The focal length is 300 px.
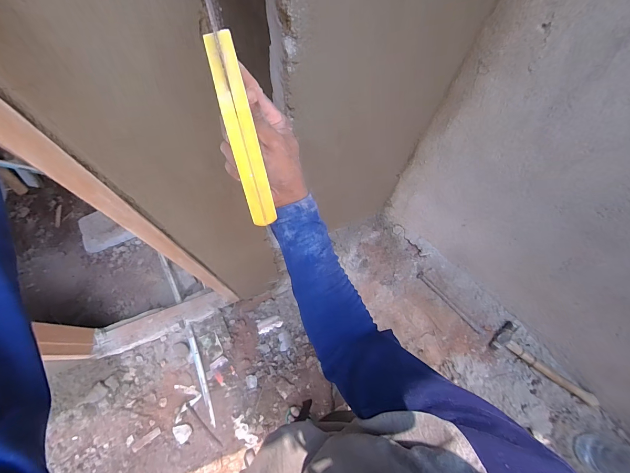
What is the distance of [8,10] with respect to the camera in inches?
9.52

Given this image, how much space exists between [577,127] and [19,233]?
2.485 meters

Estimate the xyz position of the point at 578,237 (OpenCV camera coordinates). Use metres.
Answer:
(0.507, 0.002, 0.581)

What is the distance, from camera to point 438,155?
26.64 inches

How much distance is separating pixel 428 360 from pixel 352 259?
435mm

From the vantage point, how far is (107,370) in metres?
1.347

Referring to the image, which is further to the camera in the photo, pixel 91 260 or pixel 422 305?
pixel 91 260

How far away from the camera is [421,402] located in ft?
0.902

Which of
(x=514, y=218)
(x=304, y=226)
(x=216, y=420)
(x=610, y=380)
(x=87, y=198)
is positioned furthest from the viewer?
(x=216, y=420)

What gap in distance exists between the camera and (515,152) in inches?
21.64

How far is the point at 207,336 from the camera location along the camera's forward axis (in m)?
1.426

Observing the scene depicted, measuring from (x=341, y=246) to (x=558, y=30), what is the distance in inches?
29.39

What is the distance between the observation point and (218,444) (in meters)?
1.280

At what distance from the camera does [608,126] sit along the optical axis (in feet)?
1.419

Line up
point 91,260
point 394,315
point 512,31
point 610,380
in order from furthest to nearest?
point 91,260
point 394,315
point 610,380
point 512,31

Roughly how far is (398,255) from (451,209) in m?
0.255

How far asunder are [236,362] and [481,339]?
1.039 m

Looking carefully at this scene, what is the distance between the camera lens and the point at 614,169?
18.51 inches

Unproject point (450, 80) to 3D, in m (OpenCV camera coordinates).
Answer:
(0.232, -0.268, 0.519)

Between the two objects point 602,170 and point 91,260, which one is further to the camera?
point 91,260

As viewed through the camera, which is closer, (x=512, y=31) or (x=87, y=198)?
(x=512, y=31)

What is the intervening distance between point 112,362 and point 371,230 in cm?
129.2

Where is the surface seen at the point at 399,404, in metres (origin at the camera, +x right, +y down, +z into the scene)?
(0.079, 0.158, 0.284)
